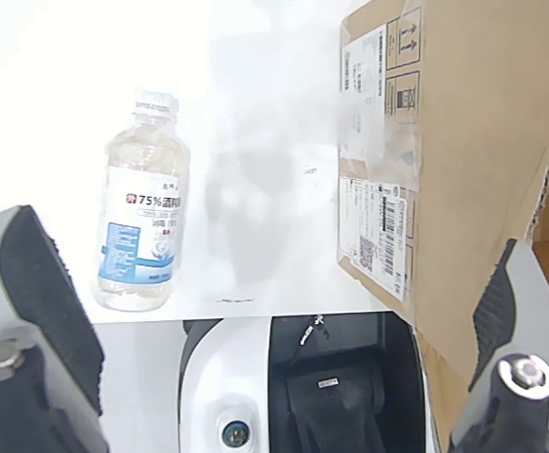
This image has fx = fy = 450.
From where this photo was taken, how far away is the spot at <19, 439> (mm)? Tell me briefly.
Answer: Roughly 69 mm from the viewpoint.
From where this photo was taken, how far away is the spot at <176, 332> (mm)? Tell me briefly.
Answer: Roughly 1073 mm from the viewpoint.
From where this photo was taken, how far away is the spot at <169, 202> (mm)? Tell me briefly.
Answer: Roughly 366 mm from the viewpoint.
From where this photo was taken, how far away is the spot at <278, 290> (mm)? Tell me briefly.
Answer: Roughly 458 mm from the viewpoint.
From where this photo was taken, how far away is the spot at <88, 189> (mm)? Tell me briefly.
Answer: Roughly 398 mm from the viewpoint.
